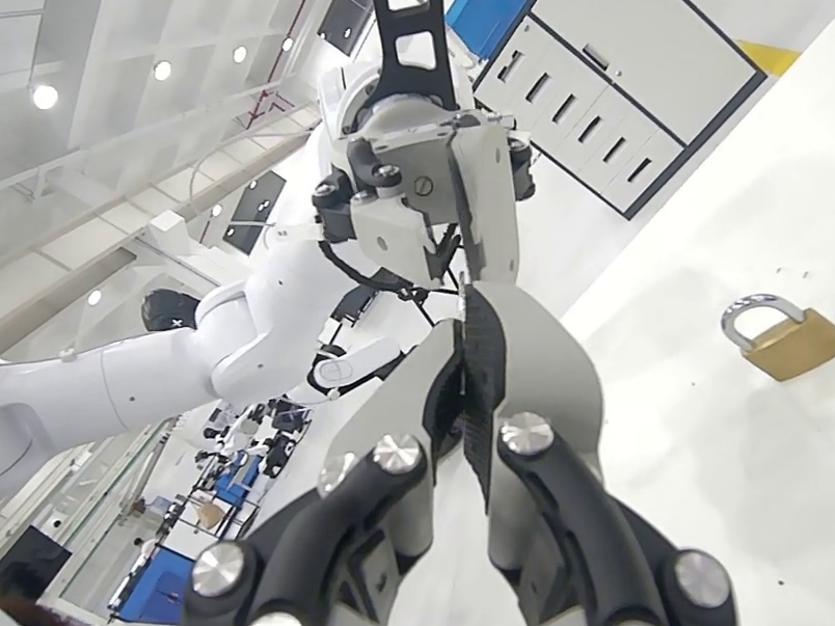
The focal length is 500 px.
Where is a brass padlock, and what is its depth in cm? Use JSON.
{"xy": [802, 343], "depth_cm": 26.2}
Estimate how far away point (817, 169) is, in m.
0.34
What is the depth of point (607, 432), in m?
0.41
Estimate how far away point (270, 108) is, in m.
6.67
